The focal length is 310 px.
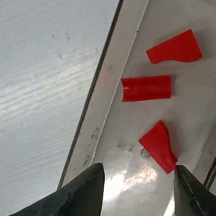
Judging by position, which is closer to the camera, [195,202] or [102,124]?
[195,202]

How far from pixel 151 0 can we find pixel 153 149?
10.3 centimetres

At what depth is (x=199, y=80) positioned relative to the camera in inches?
8.40

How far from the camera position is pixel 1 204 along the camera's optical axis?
266 mm

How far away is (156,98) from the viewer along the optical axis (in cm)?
21.1

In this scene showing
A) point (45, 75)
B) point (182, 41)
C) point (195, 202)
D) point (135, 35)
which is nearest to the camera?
point (195, 202)

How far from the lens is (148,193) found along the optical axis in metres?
0.23

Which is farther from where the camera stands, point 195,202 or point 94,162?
point 94,162

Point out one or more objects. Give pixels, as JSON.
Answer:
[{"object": "clear tray", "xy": [111, 64]}]

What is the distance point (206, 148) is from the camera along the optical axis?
21.7cm

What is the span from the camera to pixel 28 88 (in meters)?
0.25

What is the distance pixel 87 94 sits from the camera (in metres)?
0.23

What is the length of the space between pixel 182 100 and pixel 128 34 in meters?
0.06

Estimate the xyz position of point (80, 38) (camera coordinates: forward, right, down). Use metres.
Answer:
(0.231, -0.019, -0.050)

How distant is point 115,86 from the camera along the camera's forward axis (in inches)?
9.01

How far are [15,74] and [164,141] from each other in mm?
125

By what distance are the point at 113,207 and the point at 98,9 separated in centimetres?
15.0

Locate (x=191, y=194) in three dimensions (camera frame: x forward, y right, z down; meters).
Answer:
(0.097, 0.027, 0.029)
